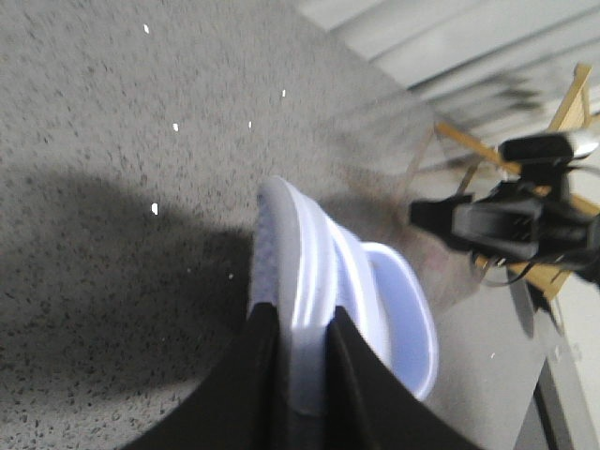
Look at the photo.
distance camera the surface at <468, 116>
(in millimetres) A rough figure will do. Just the number.
1034
Roughly how far is the surface at <193, 144> from the surface at <545, 144> in the actual scene, in millimetres? A rough figure will do. Just the number.
292
Tell me the distance from the viewpoint to the surface at <545, 144>. (in millimetres) A rough figure will do. Just the number.
396
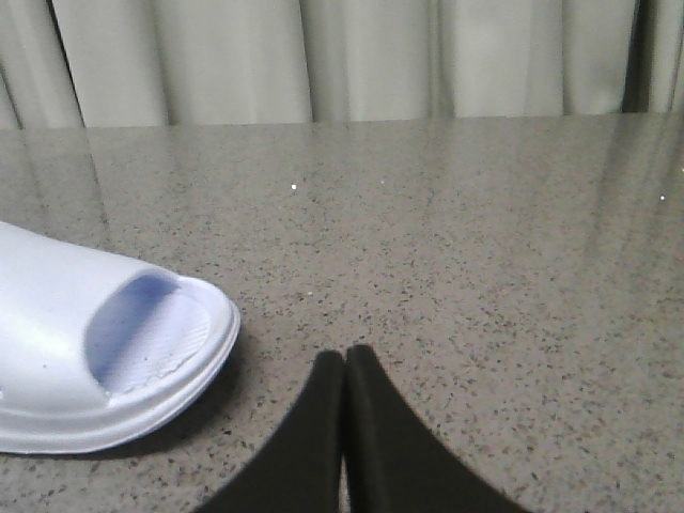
distance camera the surface at <371, 453>
(in millimetres) A rough figure will do. Just the number.
74
Roughly how far is the surface at <407, 286> from the surface at <154, 56> in the actual scene, in millimetres? A rough figure will do. Just the number.
442
Tell me the distance from the viewpoint to the surface at <316, 16>. (in millimetres) A rough figure will do. Just the number.
564
